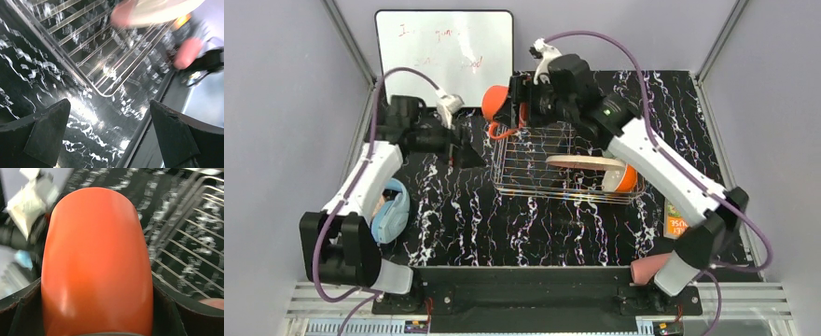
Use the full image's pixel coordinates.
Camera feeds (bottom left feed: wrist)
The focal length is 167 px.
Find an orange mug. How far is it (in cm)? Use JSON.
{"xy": [97, 262], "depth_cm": 9.1}
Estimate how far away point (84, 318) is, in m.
0.08
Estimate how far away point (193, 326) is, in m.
0.06
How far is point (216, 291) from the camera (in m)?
0.36
